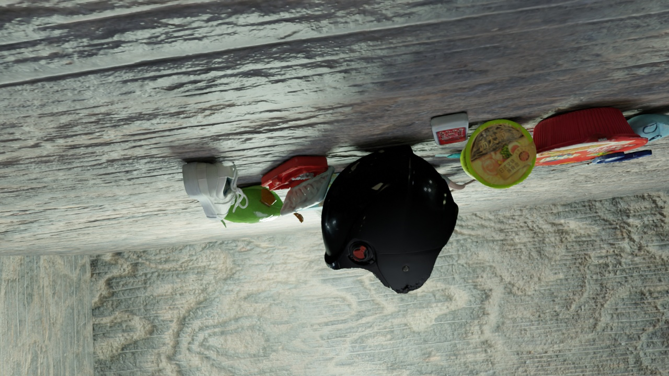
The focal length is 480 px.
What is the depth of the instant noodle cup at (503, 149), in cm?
82.5
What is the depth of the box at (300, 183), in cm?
96.5
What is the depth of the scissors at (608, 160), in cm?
86.7
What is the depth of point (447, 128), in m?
0.758
